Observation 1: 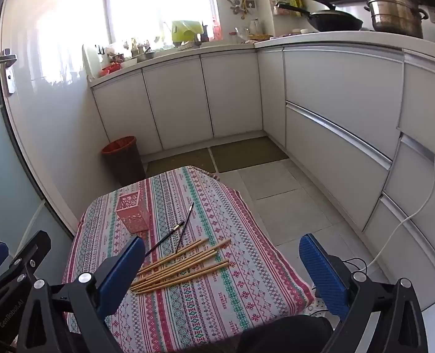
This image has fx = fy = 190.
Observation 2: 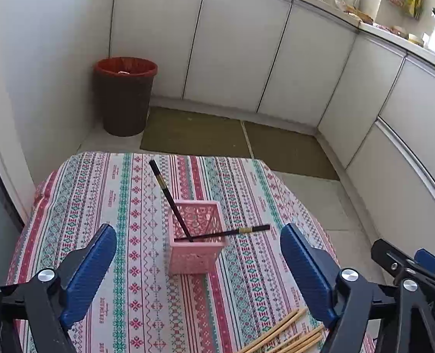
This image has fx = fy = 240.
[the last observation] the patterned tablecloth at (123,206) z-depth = 418 mm
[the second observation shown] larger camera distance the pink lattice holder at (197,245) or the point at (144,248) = the point at (144,248)
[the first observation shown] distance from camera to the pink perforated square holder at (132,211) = 494 mm
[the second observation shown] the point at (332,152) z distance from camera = 1215 mm
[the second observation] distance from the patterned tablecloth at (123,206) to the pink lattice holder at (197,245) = 200 mm
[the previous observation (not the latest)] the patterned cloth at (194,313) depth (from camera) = 320 mm
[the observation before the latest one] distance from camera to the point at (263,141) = 1489 mm
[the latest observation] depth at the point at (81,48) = 648 mm
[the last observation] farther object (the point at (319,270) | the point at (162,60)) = the point at (162,60)
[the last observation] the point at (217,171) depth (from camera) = 539 mm
